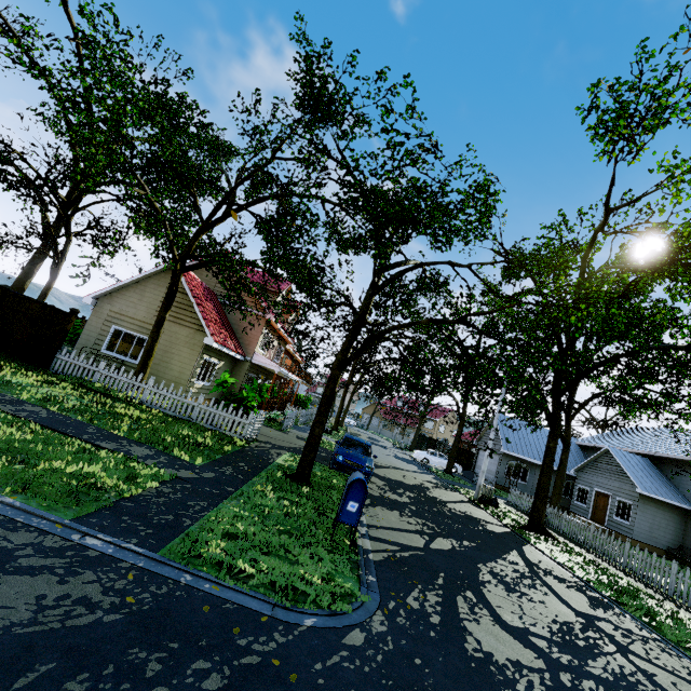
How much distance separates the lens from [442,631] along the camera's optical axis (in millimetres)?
4879

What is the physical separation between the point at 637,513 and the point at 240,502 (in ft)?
85.8

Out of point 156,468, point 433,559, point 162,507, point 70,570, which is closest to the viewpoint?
point 70,570

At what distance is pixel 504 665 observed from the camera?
15.0 feet

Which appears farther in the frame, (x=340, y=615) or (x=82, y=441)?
(x=82, y=441)

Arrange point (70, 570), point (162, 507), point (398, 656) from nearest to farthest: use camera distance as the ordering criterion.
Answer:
point (70, 570), point (398, 656), point (162, 507)

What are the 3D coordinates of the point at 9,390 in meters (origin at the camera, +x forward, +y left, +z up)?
(9.11, 8.87, -1.18)

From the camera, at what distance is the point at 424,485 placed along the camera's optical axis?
18.9 meters

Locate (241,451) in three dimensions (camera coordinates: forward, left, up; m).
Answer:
(11.34, 3.42, -3.49)

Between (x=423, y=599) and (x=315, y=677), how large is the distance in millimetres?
2955

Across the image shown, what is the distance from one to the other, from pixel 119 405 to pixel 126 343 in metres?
11.2

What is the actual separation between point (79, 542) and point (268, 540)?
8.52 feet

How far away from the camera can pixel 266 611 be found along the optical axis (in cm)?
401

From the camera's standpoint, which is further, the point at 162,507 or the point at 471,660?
the point at 162,507

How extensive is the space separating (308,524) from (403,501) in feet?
22.2

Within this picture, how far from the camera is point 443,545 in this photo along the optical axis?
8.95 meters

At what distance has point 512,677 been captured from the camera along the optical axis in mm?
4355

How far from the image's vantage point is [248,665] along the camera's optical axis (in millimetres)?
3182

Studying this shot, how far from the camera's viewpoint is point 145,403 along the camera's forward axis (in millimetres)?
12656

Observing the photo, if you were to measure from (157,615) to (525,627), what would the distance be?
5888 mm

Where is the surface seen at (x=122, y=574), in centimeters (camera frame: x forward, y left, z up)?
(382, 246, -254)

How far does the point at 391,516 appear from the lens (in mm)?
10078
